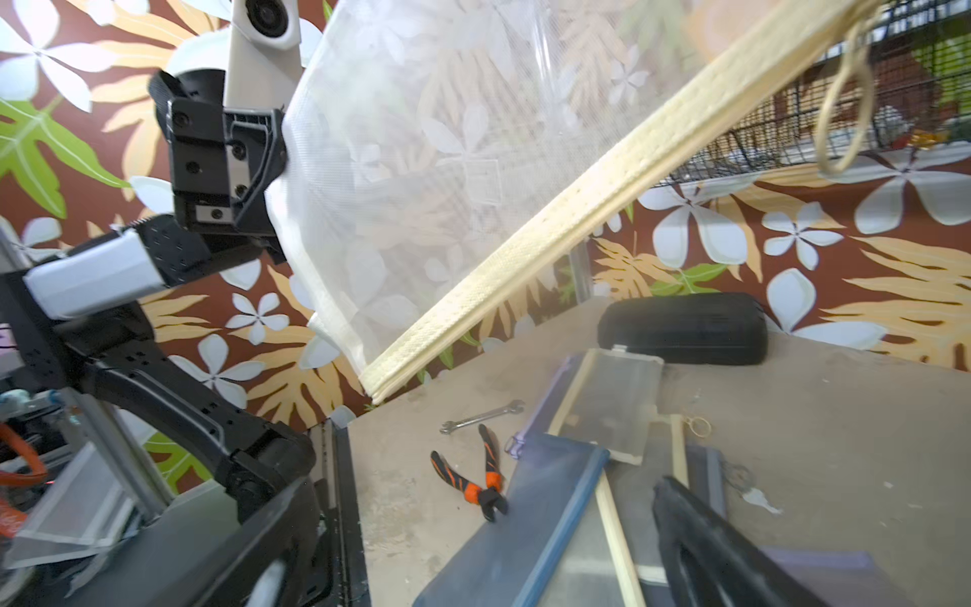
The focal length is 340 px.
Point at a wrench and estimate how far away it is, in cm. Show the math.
Position in the image: (514, 407)
Edges: (440, 431), (523, 404)
Apparent size = sqrt((523 - 440)^2 + (431 - 404)^2) = 87 px
True size ≈ 15.1 cm
Depth = focal length * true size / apparent size = 340 * 15.1 / 87 = 59.0 cm
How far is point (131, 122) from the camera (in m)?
0.528
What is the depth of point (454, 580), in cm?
35.8
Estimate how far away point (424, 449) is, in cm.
56.2
